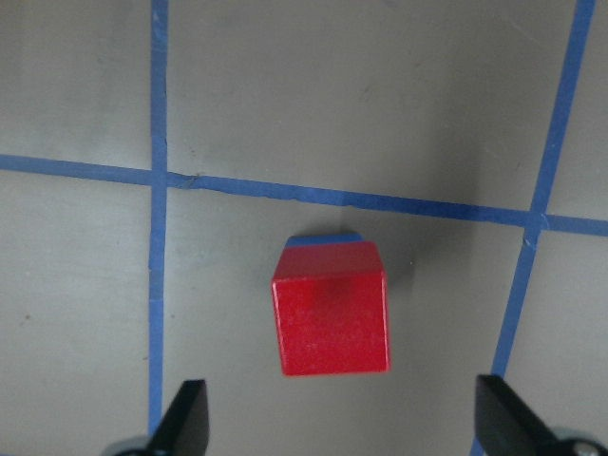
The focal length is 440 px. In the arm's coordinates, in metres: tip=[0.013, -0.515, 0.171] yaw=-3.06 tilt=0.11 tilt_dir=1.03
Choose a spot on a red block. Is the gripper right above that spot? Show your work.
Red block: at (331, 320)
Going straight down, the gripper lands at: (338, 343)
Gap right in the image ~ -0.003 m
Gap up in the image ~ 0.010 m
Image right, in the arm's axes = (cos(yaw), sin(yaw)) = (cos(-3.06), sin(-3.06)) = (-0.997, -0.082)
Image up, in the arm's axes = (-sin(yaw), cos(yaw)) = (0.082, -0.997)
Move = gap right * image right + gap up * image up = -0.003 * (-0.997, -0.082) + 0.010 * (0.082, -0.997) = (0.004, -0.010) m
New position = tip + move = (0.013, -0.515) + (0.004, -0.010) = (0.017, -0.525) m
Distance to move = sqrt(0.004**2 + (-0.010)**2) = 0.011 m
Lined up (within 0.02 m)? 0.011 < 0.02, so yes
